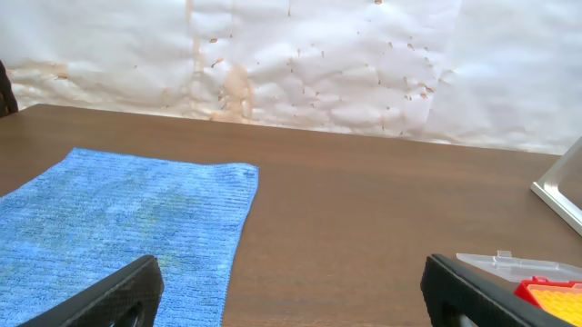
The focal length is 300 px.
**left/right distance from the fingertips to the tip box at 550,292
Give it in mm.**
207 millimeters to the right

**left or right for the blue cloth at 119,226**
Left

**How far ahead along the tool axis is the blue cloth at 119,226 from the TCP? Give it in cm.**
18.4 centimeters

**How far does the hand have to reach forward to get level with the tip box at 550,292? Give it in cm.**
10.7 centimeters

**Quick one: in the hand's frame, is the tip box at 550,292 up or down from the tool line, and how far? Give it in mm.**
123 millimeters down

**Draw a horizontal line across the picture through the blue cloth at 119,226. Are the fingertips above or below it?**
Below

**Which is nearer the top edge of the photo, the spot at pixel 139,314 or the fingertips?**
The fingertips

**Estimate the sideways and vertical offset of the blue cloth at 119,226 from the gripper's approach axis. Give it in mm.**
201 millimeters to the left and 138 millimeters down

